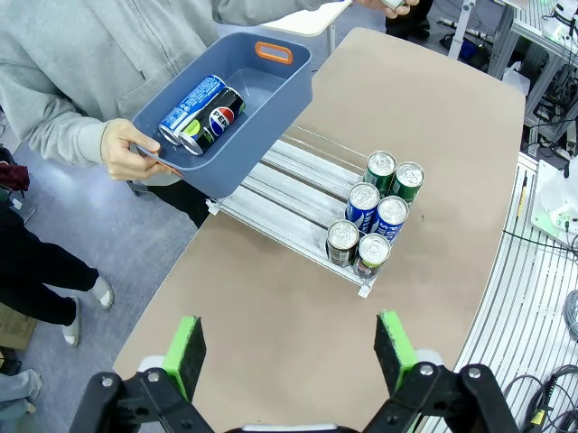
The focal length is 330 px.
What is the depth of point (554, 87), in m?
1.494
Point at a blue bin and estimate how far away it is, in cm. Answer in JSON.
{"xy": [264, 68], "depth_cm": 56.0}
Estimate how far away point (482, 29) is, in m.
2.167
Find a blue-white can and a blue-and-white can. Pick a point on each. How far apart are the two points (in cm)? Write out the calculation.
Blue-white can: pixel (190, 107), depth: about 48.3 cm
Blue-and-white can: pixel (392, 214), depth: about 50.7 cm
Difference across the image: about 36.7 cm
Depth difference = 50.7 - 48.3 = 2.4 cm
Total distance = sqrt(difference across the image^2 + depth difference^2) = sqrt(36.7^2 + 2.4^2) = 36.8 cm
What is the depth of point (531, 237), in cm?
72.5
